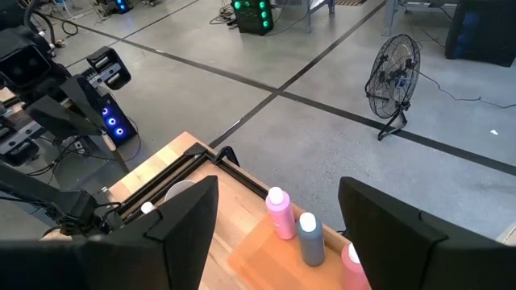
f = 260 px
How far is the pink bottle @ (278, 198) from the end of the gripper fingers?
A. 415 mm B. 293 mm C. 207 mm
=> A
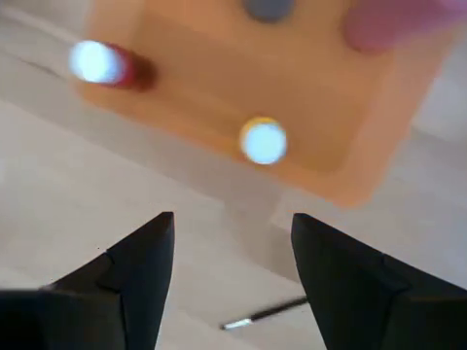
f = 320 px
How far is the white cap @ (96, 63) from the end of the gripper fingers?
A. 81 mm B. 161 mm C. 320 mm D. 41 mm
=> B
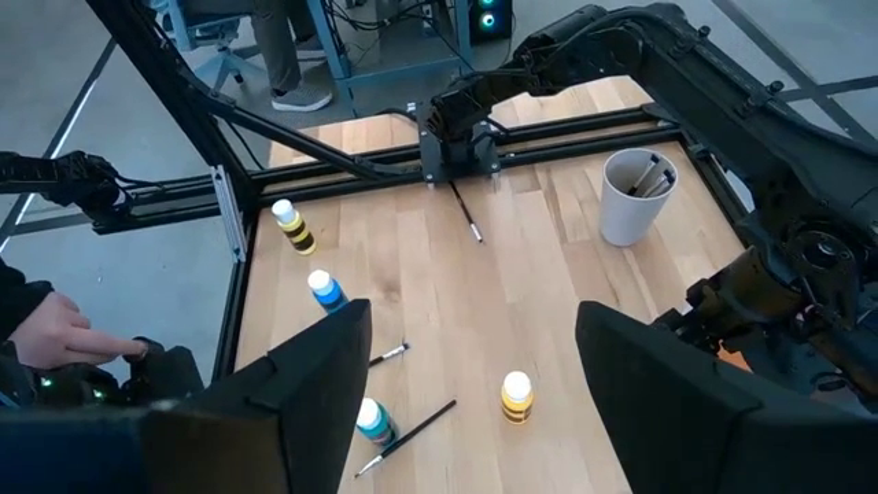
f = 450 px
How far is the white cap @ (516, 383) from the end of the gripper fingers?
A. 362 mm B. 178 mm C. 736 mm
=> A
